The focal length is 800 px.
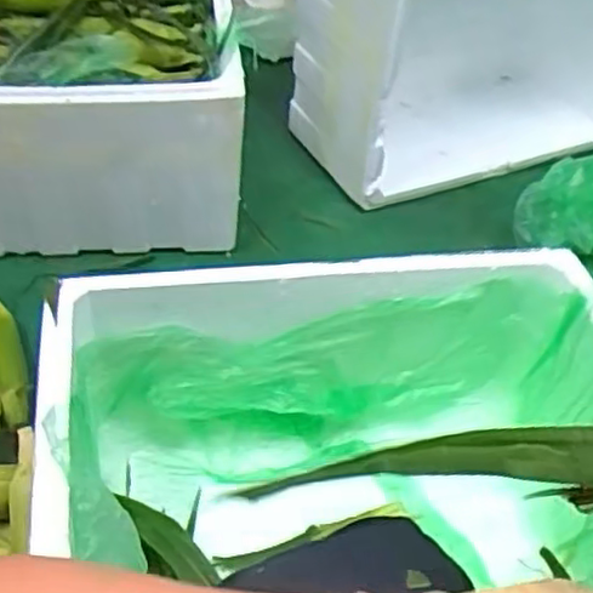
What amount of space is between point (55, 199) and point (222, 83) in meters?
0.300

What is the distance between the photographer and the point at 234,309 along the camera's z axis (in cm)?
87.2

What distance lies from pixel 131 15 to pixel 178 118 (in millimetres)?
211

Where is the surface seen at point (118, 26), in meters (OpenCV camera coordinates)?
(-0.262, -0.398, 1.168)

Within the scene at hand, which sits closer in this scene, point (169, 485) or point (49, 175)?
point (169, 485)

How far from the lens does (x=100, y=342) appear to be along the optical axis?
0.833m

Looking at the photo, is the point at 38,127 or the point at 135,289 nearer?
the point at 135,289

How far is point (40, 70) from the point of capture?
3.499ft

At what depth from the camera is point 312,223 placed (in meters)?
1.414

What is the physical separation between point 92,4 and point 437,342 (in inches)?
28.52

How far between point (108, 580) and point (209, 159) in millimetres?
862

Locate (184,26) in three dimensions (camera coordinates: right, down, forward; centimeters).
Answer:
(-17.3, -41.7, 123.2)

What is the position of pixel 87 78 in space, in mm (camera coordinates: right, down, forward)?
(-283, -296, 1073)

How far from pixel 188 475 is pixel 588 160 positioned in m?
0.895

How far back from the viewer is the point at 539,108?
5.289 ft

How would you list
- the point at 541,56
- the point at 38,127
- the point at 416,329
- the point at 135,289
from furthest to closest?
the point at 541,56 > the point at 38,127 > the point at 416,329 > the point at 135,289

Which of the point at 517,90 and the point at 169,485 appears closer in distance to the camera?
the point at 169,485

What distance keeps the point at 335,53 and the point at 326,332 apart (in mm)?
601

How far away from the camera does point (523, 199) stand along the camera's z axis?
137.5cm

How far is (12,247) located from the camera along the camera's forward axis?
1.239 metres

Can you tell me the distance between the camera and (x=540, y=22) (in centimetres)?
144.1

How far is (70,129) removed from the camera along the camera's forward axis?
1.078 meters

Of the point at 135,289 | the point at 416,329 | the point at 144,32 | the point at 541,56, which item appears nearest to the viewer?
the point at 135,289
